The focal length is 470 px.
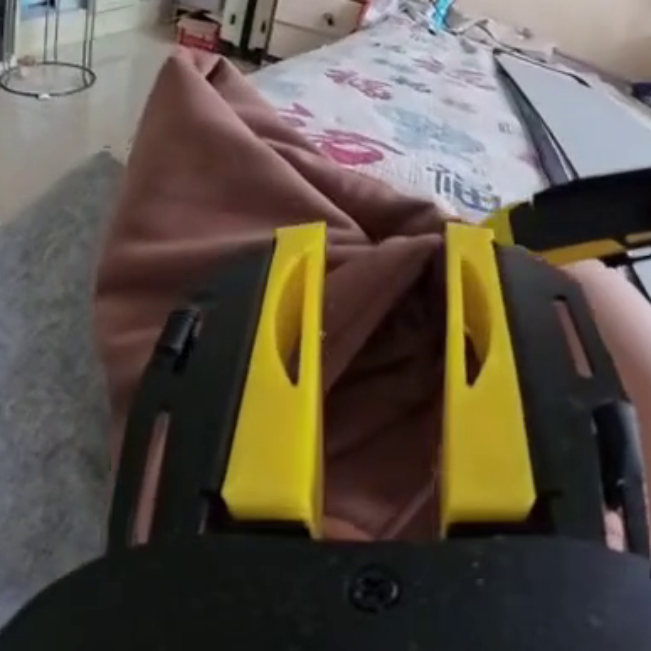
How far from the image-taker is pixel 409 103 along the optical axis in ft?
2.595

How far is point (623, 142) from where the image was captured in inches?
36.91

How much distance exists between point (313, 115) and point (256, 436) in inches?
24.43

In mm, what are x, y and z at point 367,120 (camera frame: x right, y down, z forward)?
(60, -306, 660)

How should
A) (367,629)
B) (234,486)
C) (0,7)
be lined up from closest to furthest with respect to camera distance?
1. (367,629)
2. (234,486)
3. (0,7)

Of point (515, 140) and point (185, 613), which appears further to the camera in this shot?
point (515, 140)

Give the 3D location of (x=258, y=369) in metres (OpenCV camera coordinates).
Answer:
(-0.012, 0.008, 0.086)

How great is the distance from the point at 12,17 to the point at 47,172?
3.626 feet

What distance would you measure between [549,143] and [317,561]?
88.2 cm

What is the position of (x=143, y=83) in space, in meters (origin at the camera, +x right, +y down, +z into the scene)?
(-0.890, -1.086, 1.942)

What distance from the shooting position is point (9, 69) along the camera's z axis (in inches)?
68.60

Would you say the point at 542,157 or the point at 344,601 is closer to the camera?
the point at 344,601

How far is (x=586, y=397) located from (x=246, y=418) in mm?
57

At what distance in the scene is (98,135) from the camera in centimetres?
152.9

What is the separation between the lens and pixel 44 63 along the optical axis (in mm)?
1872

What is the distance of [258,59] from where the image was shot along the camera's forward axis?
7.845 feet

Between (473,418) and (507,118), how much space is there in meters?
0.977

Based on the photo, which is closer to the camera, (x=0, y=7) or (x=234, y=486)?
(x=234, y=486)

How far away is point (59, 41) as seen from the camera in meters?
2.048

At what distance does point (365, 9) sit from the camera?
5.993ft

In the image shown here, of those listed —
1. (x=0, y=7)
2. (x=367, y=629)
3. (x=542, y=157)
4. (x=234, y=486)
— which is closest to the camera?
(x=367, y=629)

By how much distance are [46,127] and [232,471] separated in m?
1.913

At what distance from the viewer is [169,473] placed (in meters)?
0.073
